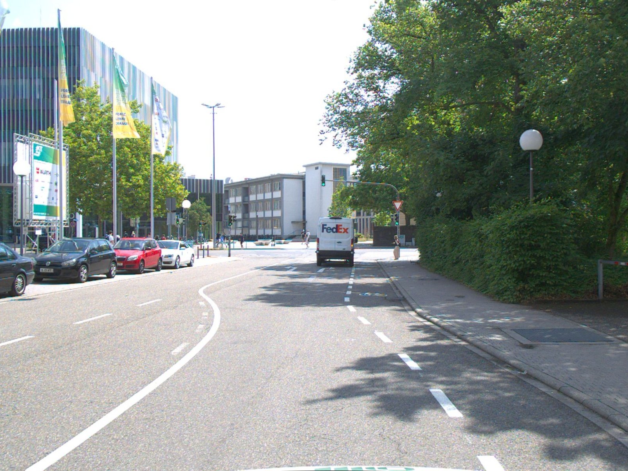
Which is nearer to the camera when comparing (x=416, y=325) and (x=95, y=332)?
(x=95, y=332)

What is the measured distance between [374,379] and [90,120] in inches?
1745

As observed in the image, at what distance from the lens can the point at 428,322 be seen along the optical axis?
11.6 m

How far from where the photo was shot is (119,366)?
24.7ft

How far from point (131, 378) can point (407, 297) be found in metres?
10.4

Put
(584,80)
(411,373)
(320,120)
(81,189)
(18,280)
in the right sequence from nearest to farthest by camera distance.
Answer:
1. (411,373)
2. (584,80)
3. (18,280)
4. (320,120)
5. (81,189)

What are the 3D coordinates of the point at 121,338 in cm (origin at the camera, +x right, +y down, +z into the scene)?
(-289, 148, 958)

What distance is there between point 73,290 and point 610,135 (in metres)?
15.7

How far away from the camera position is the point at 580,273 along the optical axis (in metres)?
15.4

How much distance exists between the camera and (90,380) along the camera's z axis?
6792 mm

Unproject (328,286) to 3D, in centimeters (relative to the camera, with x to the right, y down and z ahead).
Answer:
(45, 152, 1983)

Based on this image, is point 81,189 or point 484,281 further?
point 81,189

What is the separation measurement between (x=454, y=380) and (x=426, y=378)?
353mm

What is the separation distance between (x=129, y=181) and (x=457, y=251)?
104ft

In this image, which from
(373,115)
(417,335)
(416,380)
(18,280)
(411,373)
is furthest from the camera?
(373,115)

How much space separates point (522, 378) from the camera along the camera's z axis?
6907 mm

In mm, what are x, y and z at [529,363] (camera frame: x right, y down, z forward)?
(2572, 1454, 7498)

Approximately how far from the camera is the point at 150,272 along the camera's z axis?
29.4m

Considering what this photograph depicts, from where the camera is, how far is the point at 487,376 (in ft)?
22.9

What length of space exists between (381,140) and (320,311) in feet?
68.4

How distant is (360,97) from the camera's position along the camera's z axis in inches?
1410

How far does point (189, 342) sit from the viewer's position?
9.19m
